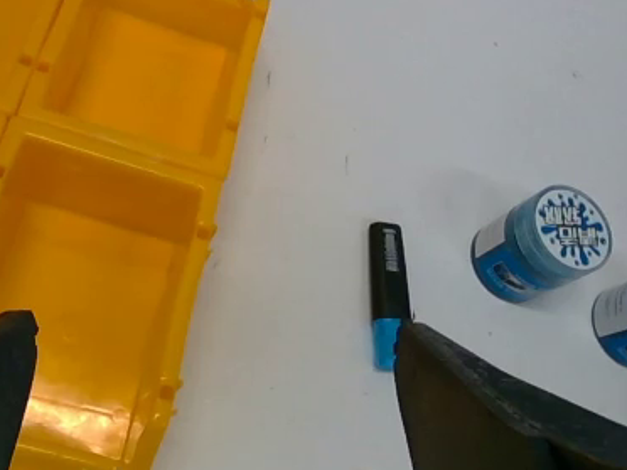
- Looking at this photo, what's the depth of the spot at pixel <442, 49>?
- The depth is 58.3 centimeters.
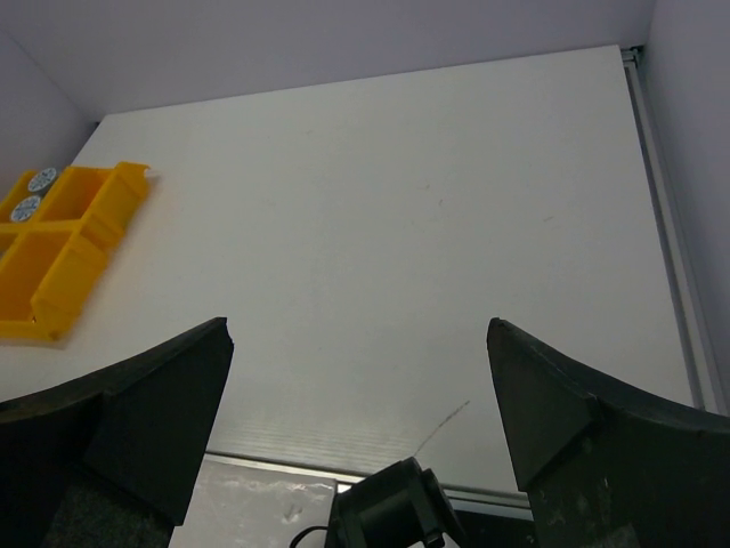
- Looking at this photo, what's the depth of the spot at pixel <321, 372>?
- The depth is 54.6 centimeters.
